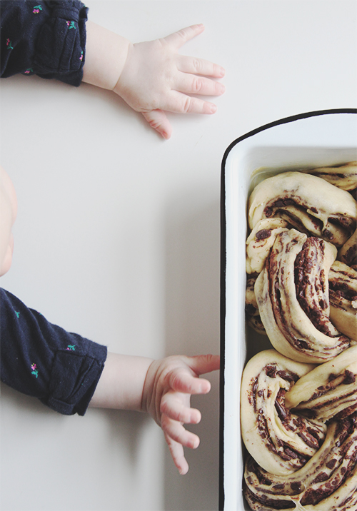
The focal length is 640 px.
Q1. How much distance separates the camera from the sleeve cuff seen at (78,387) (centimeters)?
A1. 52.1 centimeters

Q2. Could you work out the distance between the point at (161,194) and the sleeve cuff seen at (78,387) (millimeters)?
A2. 178 millimeters

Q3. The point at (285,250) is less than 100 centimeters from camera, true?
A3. yes

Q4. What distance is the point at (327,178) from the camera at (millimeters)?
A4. 486 millimeters

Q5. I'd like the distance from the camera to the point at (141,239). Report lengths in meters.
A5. 0.557 meters

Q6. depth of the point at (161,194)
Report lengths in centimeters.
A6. 55.9 centimeters

